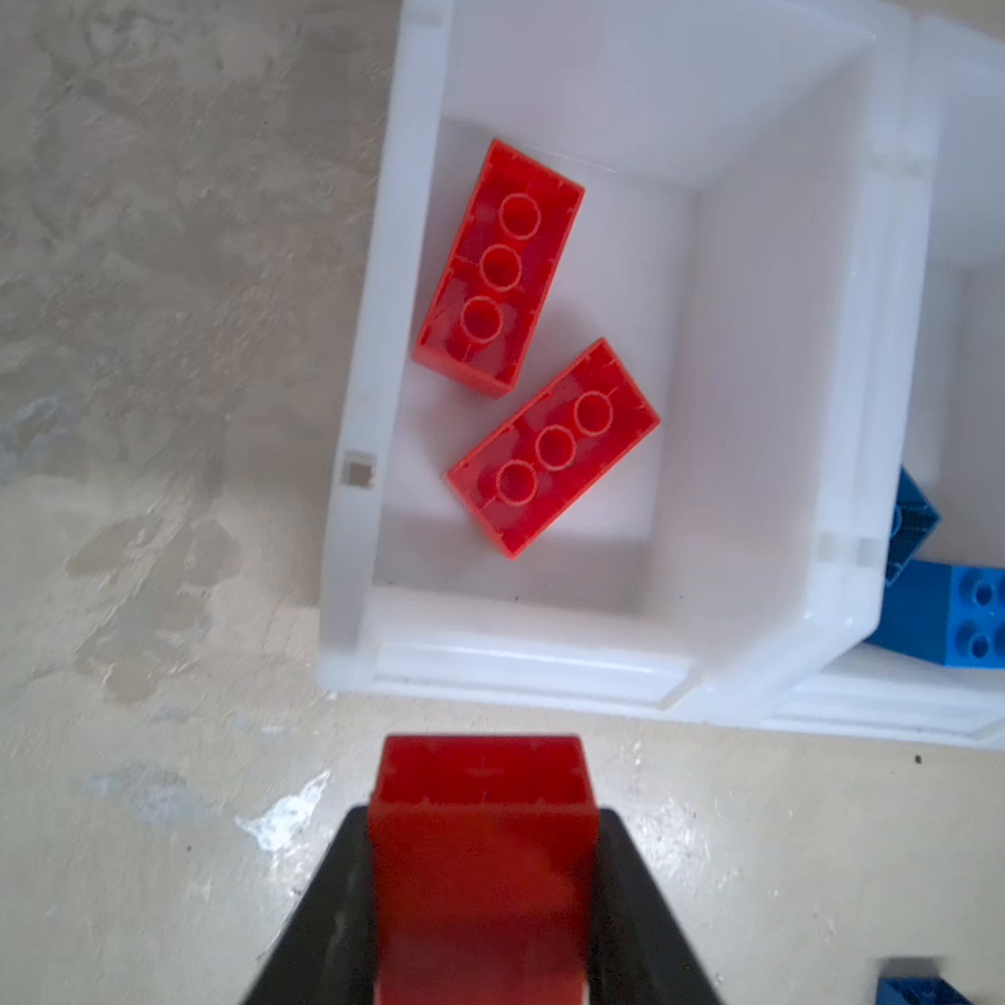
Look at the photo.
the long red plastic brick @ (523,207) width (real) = 3.1 cm.
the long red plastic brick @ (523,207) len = 6.6 cm.
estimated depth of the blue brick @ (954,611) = 19.6 cm.
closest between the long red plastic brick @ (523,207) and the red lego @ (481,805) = The red lego.
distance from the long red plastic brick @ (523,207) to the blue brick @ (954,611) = 18.4 cm.
